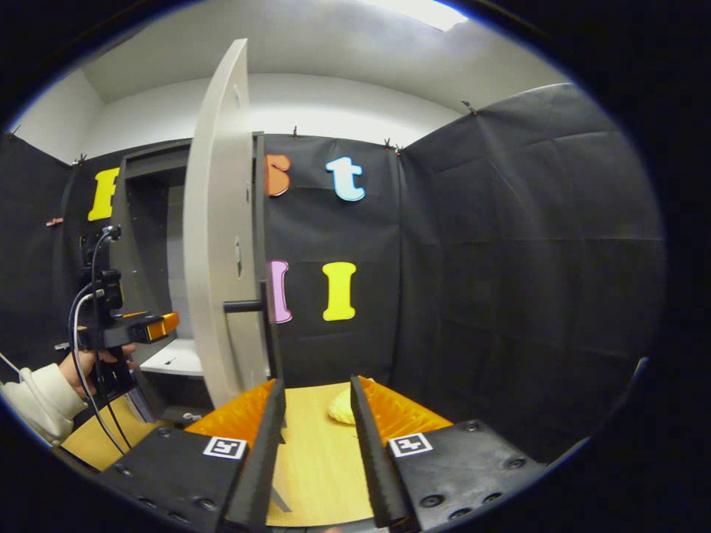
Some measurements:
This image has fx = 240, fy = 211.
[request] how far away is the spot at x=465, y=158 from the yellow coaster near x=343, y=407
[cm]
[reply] Around 114.6 centimeters.
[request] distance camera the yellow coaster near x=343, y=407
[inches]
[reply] Around 25.0 inches.
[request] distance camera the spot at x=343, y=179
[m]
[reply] Around 1.214 meters.
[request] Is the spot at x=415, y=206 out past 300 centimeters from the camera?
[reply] Nope.
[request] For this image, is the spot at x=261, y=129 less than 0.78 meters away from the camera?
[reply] Nope.
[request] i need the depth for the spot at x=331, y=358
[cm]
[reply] Around 116.9 centimeters.
